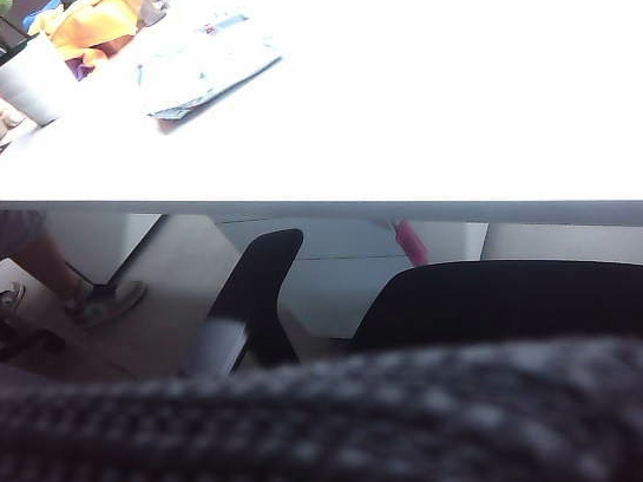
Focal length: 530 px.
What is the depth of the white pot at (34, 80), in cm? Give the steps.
Real size ≈ 13.8 cm
Opposite edges: (10, 102), (63, 63)
Size in the image = √((63 − 10)² + (102 − 63)²) = 66 px
Distance = focal length × real size / size in the image = 530 × 13.8 / 66 = 110.8 cm
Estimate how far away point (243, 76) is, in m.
0.776
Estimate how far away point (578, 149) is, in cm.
38.3
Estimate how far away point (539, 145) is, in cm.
40.4
